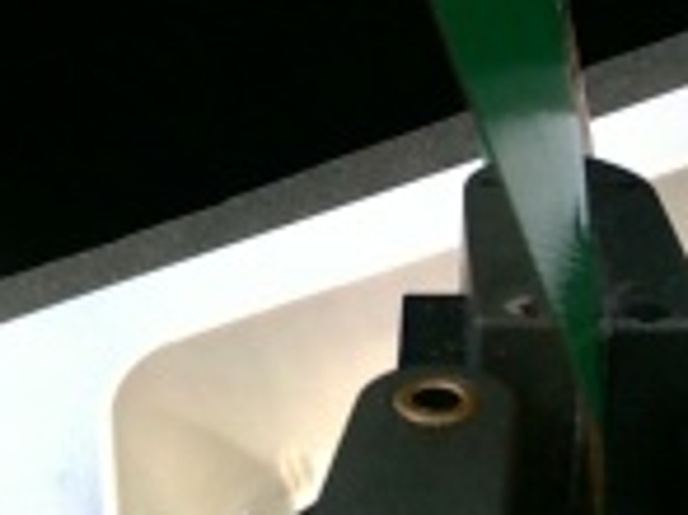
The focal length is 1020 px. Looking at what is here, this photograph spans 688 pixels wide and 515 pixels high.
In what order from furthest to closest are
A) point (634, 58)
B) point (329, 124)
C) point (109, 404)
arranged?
point (634, 58), point (329, 124), point (109, 404)

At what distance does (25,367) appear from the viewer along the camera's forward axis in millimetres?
477

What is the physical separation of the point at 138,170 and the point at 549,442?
1.12 m

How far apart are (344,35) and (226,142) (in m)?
0.19

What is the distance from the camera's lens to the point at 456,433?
0.07m

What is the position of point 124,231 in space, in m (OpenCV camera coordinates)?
(-0.256, -0.033, 1.238)

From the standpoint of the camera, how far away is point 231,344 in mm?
347

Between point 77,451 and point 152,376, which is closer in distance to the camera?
point 152,376

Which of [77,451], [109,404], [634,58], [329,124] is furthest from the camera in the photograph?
[634,58]

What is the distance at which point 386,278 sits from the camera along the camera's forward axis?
341mm

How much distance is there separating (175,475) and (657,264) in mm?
292

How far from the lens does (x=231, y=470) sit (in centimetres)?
38.2

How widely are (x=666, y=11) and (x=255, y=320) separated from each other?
3.389 feet

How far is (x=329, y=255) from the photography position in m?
0.48

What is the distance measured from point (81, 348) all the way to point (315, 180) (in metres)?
0.84

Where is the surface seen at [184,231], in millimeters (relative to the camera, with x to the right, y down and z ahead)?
(-198, -36, 1322)

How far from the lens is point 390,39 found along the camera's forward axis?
1.07 metres

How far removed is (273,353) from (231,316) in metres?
0.02

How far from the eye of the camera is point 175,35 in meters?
1.04

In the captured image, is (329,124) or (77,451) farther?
(329,124)

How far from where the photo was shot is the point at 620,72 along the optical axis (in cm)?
137.2

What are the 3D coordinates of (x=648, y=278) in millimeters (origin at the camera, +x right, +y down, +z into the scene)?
(24, 2, 79)
